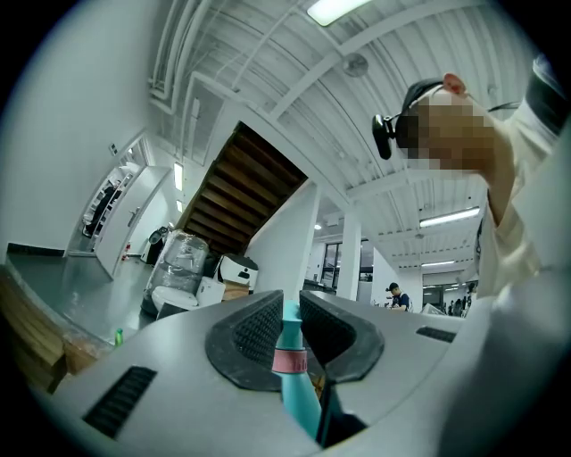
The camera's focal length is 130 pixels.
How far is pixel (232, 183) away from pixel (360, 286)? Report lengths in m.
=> Just about 7.250 m.
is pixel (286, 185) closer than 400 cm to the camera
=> Yes
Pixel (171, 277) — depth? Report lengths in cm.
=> It's 119.3 cm away.
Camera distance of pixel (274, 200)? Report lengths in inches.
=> That's 89.2 in.
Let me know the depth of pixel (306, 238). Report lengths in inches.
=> Around 64.4 in.
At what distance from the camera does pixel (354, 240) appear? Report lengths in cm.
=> 203.4 cm from the camera.
